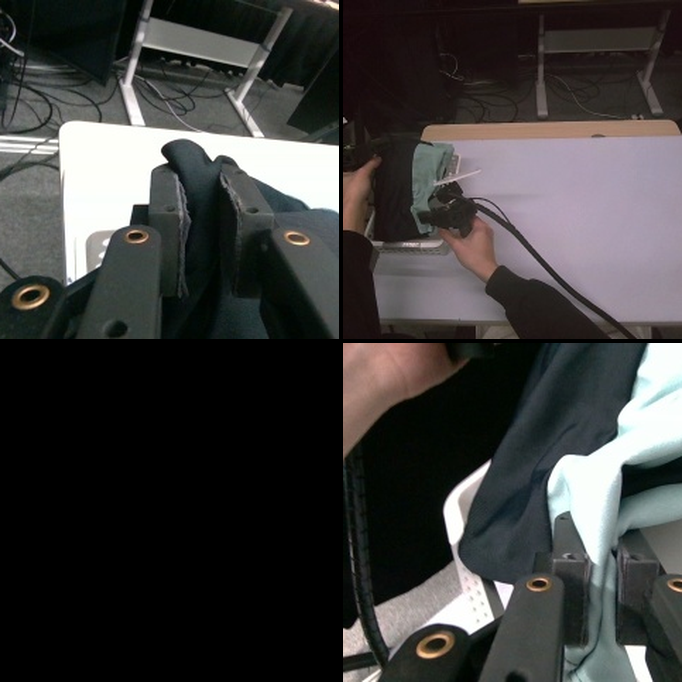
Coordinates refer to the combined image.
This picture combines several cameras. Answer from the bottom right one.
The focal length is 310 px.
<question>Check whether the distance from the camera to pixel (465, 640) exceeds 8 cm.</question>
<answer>No</answer>
